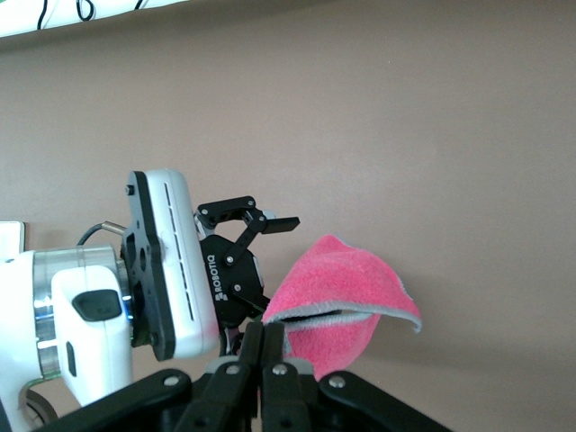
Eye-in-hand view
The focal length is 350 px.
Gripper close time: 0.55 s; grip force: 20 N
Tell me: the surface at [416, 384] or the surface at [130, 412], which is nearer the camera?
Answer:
surface at [130, 412]
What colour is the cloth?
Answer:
The cloth is pink with a pale grey edge.
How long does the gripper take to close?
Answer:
0.55 s
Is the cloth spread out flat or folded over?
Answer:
The cloth is folded over.
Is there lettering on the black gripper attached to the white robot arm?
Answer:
Yes, there is.
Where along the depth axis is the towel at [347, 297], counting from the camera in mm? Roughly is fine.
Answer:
178
